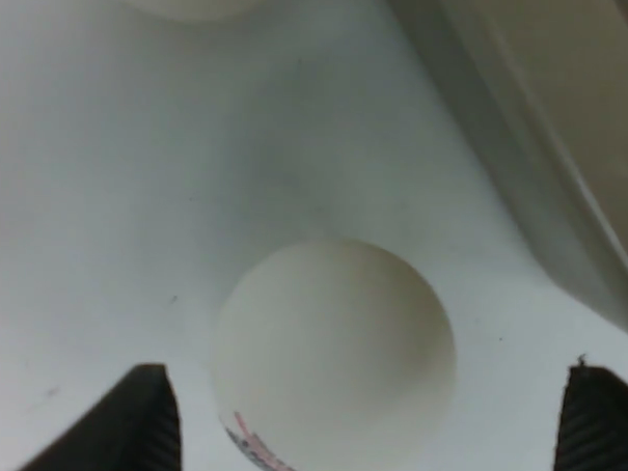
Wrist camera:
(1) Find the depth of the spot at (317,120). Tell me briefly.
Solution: Estimated at 17.1 cm.
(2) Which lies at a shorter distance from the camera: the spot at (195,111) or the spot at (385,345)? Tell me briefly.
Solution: The spot at (385,345) is nearer the lens.
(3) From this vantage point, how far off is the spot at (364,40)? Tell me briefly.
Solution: Somewhere near 17.2 cm.
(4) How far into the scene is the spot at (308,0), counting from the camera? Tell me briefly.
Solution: It's roughly 17.1 cm from the lens.
